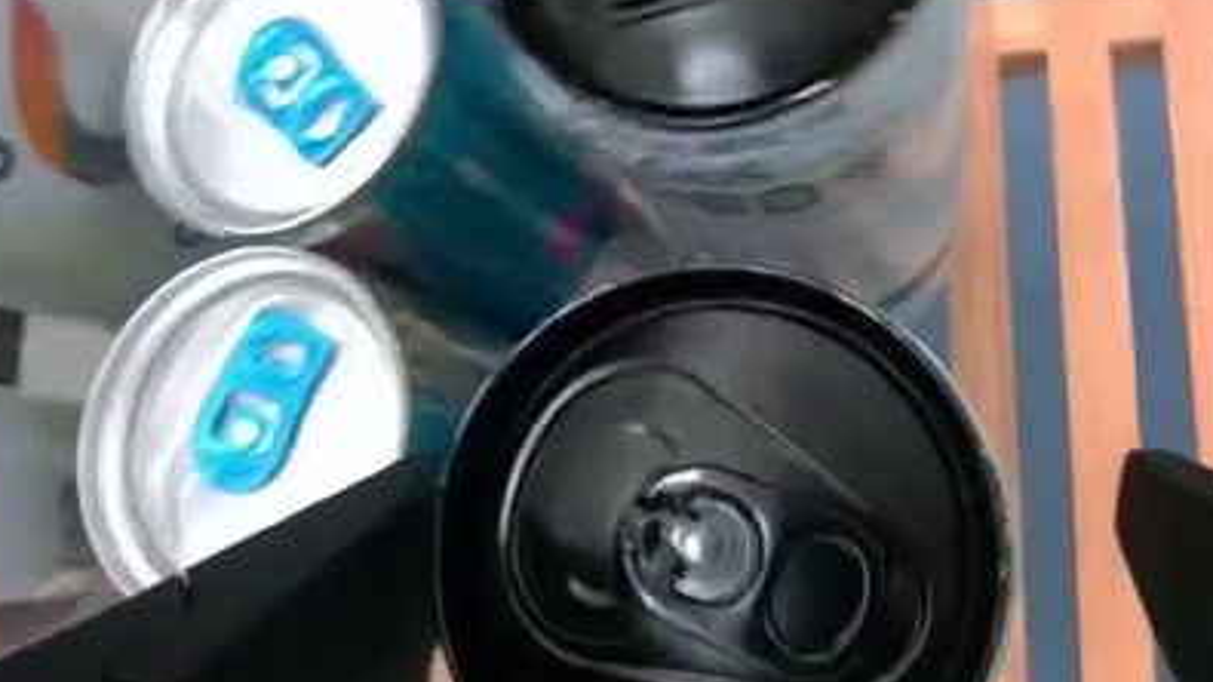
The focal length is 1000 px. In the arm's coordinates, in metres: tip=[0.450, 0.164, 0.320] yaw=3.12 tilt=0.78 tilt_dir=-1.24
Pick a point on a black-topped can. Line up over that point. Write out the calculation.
Black-topped can: pixel (720, 566)
Where the gripper would land: (792, 496)
Gap right in the image ≈ -0.004 m
Gap up in the image ≈ -0.009 m
Image right, in the arm's axes = (cos(yaw), sin(yaw)) = (cos(3.12), sin(3.12)) = (-1.000, 0.022)
Image up, in the arm's axes = (-sin(yaw), cos(yaw)) = (-0.022, -1.000)
Move = gap right × image right + gap up × image up = -0.004 × (-1.000, 0.022) + (-0.009) × (-0.022, -1.000) = (0.004, 0.009) m
Target = tip + move = (0.450, 0.164) + (0.004, 0.009) = (0.454, 0.173) m
Length of the move = √(0.004² + 0.009²) = 0.010 m
Lined up to begin with (within 0.02 m)? 0.010 < 0.02, so yes
